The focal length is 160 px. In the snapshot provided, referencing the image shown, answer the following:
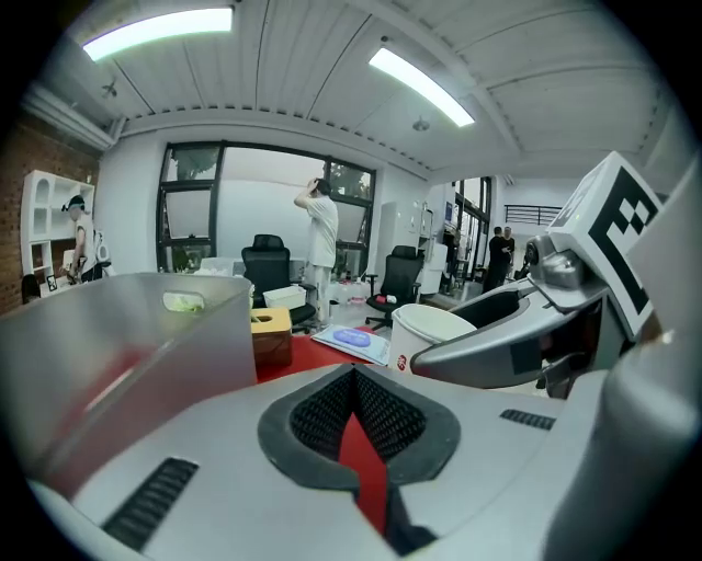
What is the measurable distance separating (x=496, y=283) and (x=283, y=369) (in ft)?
13.846

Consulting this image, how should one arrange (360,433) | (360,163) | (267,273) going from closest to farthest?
(360,433) → (267,273) → (360,163)

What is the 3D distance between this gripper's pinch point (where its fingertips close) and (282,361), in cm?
31.0

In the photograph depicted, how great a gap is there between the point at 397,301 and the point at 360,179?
2.305 m

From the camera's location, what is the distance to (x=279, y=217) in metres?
2.320

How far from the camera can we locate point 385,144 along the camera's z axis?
7.383 feet

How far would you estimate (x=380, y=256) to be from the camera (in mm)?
2774

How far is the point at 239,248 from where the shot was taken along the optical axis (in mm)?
2169

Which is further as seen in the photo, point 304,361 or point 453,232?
point 453,232

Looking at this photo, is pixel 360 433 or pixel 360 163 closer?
pixel 360 433

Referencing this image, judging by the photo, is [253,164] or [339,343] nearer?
[339,343]

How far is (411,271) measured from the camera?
2.019m

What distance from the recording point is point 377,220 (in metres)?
2.812

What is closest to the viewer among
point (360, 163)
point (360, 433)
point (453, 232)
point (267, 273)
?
point (360, 433)

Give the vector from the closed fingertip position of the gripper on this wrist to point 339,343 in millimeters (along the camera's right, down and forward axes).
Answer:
(-36, 105, 320)

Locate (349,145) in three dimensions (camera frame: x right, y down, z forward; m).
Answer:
(-0.008, -2.135, 2.099)

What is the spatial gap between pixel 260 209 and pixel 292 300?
1663 millimetres

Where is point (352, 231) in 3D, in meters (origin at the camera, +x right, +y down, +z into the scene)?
(0.051, -0.984, 3.002)

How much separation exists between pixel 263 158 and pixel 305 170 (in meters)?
0.672

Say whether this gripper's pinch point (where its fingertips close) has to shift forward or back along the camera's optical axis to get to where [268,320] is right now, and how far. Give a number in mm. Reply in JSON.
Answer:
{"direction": "forward", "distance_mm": 274}

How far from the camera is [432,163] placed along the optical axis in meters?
2.609

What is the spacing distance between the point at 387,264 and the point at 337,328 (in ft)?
6.061

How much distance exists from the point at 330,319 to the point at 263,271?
3.832ft

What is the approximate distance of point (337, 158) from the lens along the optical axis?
242.3cm

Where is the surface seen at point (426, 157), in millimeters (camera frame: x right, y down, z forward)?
(1390, -2329, 2436)

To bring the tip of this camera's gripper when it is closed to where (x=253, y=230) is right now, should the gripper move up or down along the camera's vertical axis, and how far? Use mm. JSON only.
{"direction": "up", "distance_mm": 856}

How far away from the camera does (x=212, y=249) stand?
1.956 meters
